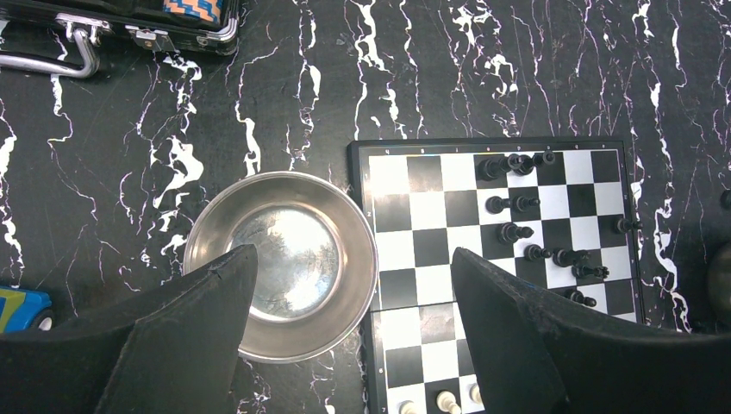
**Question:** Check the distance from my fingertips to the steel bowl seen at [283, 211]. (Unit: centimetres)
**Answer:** The fingertips are 16.9 centimetres from the steel bowl seen at [283, 211].

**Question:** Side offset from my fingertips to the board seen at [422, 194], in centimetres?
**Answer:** For the board seen at [422, 194]: 5.7 centimetres to the right.

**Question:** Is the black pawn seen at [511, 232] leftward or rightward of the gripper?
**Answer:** right

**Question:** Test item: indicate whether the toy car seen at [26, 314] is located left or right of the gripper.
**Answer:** Looks like left.

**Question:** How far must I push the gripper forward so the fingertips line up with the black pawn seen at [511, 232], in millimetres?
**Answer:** About 112 millimetres, forward only.

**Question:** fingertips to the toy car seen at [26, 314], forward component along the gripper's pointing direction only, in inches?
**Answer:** Approx. 0.8 inches.

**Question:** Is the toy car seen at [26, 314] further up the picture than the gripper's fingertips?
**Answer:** No.

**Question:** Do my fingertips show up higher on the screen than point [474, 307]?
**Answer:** Yes.

